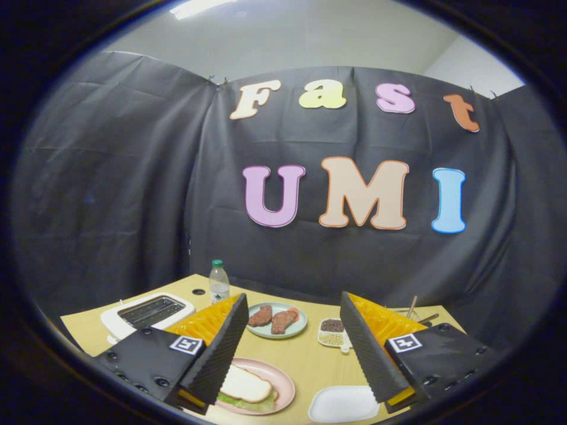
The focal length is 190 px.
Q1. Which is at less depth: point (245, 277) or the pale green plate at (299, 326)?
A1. the pale green plate at (299, 326)

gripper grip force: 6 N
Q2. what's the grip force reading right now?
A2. The grip force is reading 6 N.

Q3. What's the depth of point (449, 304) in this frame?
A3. 20.2 inches

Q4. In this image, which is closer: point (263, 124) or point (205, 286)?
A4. point (205, 286)

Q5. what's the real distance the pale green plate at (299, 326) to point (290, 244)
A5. 15.0 inches

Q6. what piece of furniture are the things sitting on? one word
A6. table

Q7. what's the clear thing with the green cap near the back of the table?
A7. a plastic bottle

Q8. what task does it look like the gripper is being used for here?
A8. preparing food

